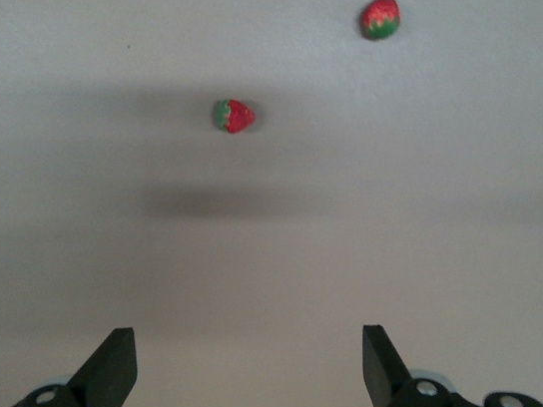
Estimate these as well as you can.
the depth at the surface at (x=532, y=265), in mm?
Around 415 millimetres.

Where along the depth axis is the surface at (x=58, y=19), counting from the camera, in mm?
Around 348 millimetres.

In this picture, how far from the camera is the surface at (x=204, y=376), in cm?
Around 46.8 centimetres.

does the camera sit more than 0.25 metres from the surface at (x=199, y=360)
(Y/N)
Y.

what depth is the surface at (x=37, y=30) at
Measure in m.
Around 0.352 metres.

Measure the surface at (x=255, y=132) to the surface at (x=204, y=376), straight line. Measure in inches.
Around 11.8 inches.

